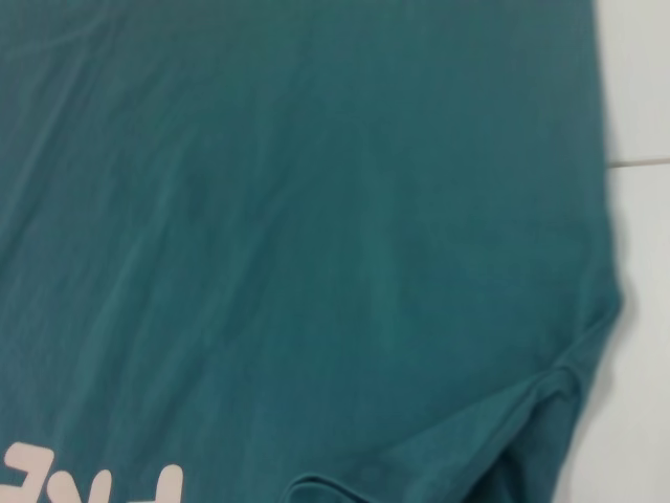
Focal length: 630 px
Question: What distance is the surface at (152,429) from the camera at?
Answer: 11.5 inches

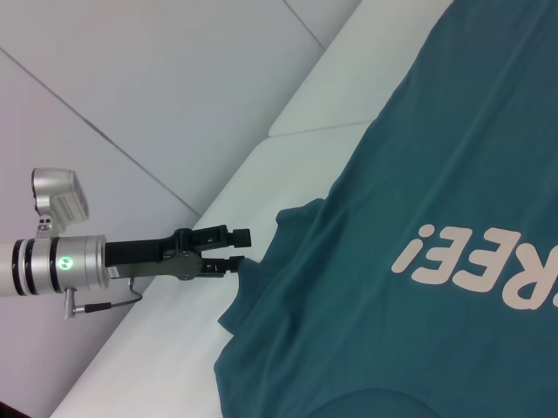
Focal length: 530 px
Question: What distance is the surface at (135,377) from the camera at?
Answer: 26.0 inches

